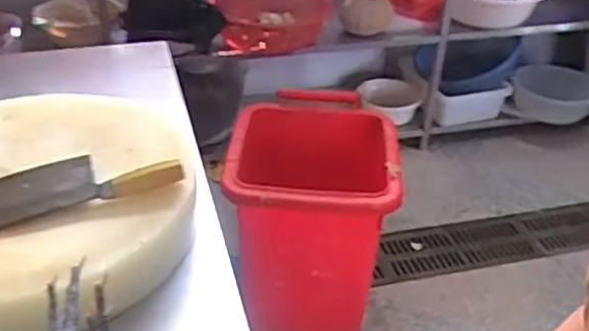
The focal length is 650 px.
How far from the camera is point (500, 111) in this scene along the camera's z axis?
229.3cm

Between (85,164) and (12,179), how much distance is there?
0.09m

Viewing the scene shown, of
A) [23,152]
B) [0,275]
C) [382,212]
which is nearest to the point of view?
[0,275]

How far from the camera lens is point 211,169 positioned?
224.3 centimetres

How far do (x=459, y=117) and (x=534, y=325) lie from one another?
0.76m

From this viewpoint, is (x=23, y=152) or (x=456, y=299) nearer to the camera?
(x=23, y=152)

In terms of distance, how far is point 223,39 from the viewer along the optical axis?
1981mm

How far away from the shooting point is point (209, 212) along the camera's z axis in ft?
2.79

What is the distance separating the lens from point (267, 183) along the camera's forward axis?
4.540ft

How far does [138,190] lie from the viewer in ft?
2.49

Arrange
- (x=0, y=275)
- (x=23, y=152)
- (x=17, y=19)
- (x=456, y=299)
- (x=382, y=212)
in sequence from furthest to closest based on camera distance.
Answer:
(x=17, y=19) > (x=456, y=299) > (x=382, y=212) > (x=23, y=152) > (x=0, y=275)

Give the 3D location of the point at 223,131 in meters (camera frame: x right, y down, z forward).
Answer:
(-0.249, -0.119, 2.261)

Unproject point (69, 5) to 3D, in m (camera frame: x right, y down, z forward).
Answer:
(-0.749, -0.531, 2.117)

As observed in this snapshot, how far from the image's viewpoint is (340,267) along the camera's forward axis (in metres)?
1.53

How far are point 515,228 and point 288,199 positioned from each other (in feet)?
3.19

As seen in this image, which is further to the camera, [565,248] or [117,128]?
[565,248]

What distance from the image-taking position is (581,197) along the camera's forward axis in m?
2.17

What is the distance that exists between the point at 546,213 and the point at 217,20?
121.0cm

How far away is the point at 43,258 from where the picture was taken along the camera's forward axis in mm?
702

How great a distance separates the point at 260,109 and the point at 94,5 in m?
0.90

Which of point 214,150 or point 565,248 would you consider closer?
point 565,248

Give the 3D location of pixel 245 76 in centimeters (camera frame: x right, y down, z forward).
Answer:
(-16.9, -30.7, 223.3)

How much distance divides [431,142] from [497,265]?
0.51 m
